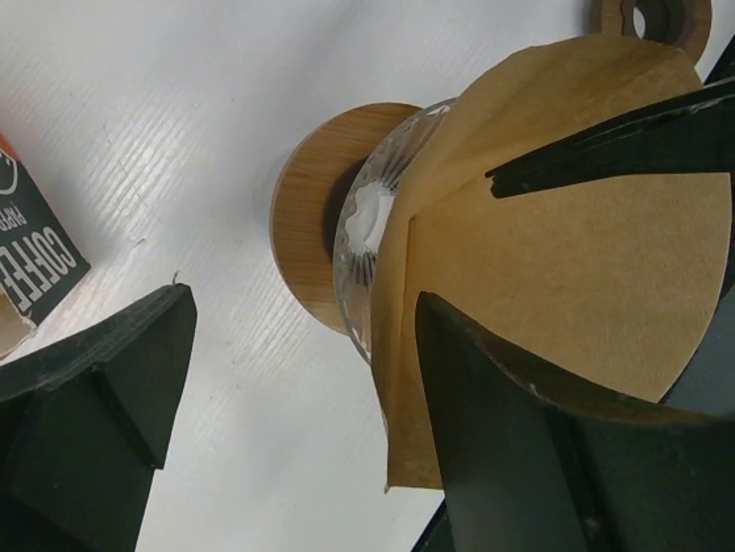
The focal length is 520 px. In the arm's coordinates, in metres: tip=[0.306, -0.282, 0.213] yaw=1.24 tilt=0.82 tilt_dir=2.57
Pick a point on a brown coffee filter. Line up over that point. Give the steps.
Brown coffee filter: at (598, 276)
Going straight down, the gripper lands at: (274, 267)
Offset right in the picture ~ 0.080 m
Offset up in the picture ~ 0.007 m
Picture right, in the arm's axes = (cos(yaw), sin(yaw)) = (cos(1.24), sin(1.24)) = (0.325, 0.946)
Picture up, in the arm's axes = (-sin(yaw), cos(yaw)) = (-0.946, 0.325)
Move = offset right * picture right + offset up * picture up = 0.080 * (0.325, 0.946) + 0.007 * (-0.946, 0.325) = (0.019, 0.078) m
Target = tip + move = (0.306, -0.282) + (0.019, 0.078) = (0.325, -0.204) m
Length of the move = sqrt(0.019**2 + 0.078**2) = 0.080 m
Already lined up (within 0.02 m)? 0.080 >= 0.02, so no
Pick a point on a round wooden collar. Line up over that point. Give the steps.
Round wooden collar: at (318, 175)
Going straight down, the gripper lands at: (274, 267)
Offset right in the picture ~ 0.017 m
Offset up in the picture ~ 0.036 m
Picture right, in the arm's axes = (cos(yaw), sin(yaw)) = (cos(1.24), sin(1.24)) = (0.325, 0.946)
Picture up, in the arm's axes = (-sin(yaw), cos(yaw)) = (-0.946, 0.325)
Move = offset right * picture right + offset up * picture up = 0.017 * (0.325, 0.946) + 0.036 * (-0.946, 0.325) = (-0.029, 0.028) m
Target = tip + move = (0.306, -0.282) + (-0.029, 0.028) = (0.277, -0.254) m
Length of the move = sqrt((-0.029)**2 + 0.028**2) = 0.040 m
Already lined up (within 0.02 m)? 0.040 >= 0.02, so no
